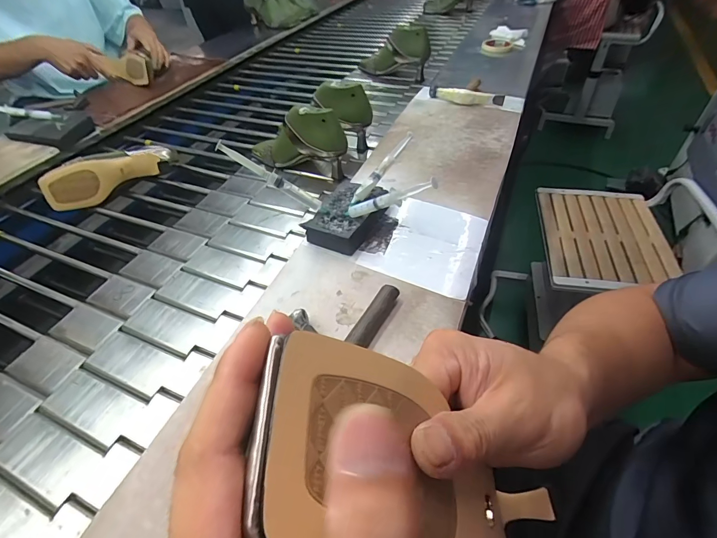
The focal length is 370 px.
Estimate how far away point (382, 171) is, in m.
0.55
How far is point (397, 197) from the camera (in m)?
0.48
